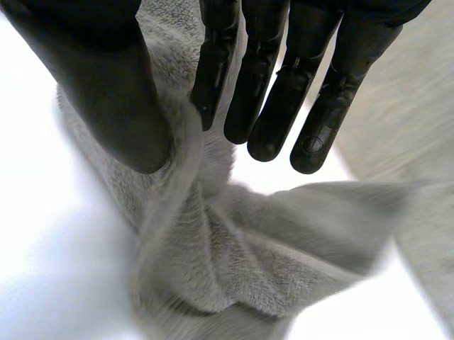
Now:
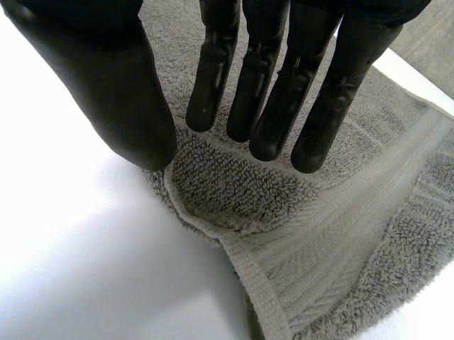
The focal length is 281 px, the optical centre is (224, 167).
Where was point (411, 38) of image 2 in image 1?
[367, 173]
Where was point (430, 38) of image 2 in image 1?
[381, 179]
